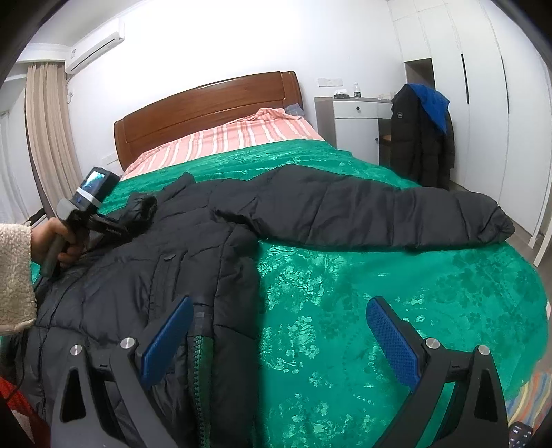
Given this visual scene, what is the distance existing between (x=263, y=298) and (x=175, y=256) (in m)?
0.103

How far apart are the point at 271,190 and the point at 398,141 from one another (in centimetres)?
134.8

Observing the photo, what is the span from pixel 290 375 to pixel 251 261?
0.112 meters

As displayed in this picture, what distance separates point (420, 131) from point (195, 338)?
1.578 metres

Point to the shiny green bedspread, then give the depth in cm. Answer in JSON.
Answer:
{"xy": [379, 275], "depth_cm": 18.8}

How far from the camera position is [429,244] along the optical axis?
0.192 m

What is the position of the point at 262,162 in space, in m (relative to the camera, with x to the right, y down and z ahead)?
(-0.048, -0.207, 0.597)

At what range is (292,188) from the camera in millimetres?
307

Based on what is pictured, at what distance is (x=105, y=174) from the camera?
0.801 feet

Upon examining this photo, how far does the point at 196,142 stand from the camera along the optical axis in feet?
4.637

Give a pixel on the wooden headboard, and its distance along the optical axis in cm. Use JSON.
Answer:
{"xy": [207, 106], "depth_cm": 154.4}

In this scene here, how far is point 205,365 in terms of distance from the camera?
4.03 inches

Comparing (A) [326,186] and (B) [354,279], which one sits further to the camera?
(A) [326,186]

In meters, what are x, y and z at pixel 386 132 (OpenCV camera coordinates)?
(0.895, -0.841, 1.467)

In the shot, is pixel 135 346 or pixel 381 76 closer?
pixel 135 346

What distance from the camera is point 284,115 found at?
1.501 m

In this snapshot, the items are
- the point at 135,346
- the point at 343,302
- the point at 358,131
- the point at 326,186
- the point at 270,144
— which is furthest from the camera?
the point at 358,131

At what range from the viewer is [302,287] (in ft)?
0.656

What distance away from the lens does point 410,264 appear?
0.610 feet

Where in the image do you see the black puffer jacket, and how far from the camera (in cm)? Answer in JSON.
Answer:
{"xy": [193, 241], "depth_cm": 22.6}
